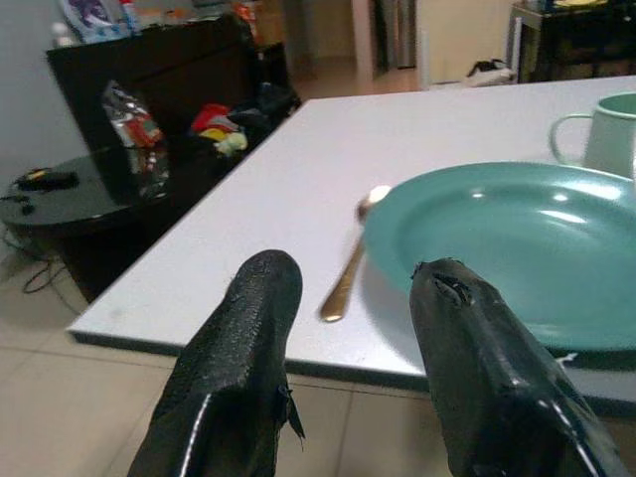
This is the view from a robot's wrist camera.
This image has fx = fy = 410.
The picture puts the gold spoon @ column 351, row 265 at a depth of 31.4 centimeters.
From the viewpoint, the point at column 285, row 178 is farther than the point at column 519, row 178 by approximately 16.0 centimeters.
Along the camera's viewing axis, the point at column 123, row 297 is 33.2 centimeters out.
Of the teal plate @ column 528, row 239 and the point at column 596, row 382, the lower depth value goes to the point at column 596, row 382.
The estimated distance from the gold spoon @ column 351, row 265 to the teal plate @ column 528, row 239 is 13.4 centimeters.
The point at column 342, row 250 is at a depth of 34.0 centimeters.
